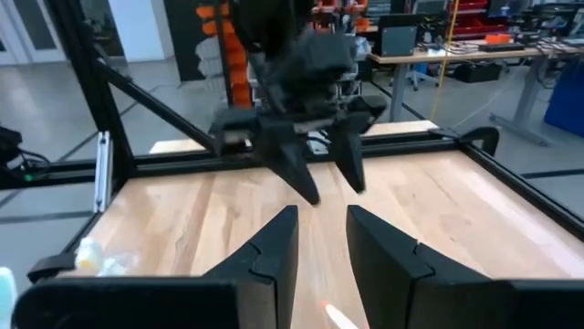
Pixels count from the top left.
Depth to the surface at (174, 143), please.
0.739 m or so.
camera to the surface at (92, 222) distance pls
0.494 m or so.
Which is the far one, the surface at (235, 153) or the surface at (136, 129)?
The surface at (136, 129), I'd say.
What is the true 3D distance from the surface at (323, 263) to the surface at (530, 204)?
About 0.365 m.
